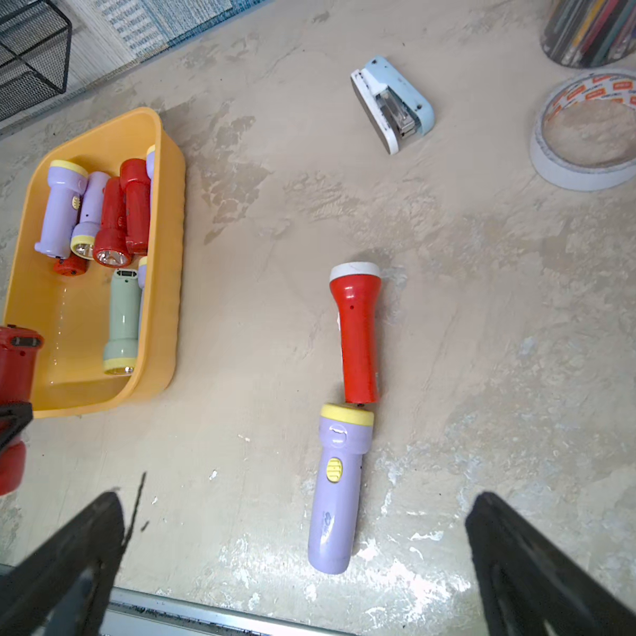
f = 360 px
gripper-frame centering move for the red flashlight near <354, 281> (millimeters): right: 48 / down: 29
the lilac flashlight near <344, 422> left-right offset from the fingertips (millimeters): right: 36
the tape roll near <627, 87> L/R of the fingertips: right
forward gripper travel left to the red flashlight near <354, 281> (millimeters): 233
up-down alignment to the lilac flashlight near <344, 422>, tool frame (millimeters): down: 116
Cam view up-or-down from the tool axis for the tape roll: up
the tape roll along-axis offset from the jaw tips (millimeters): 282
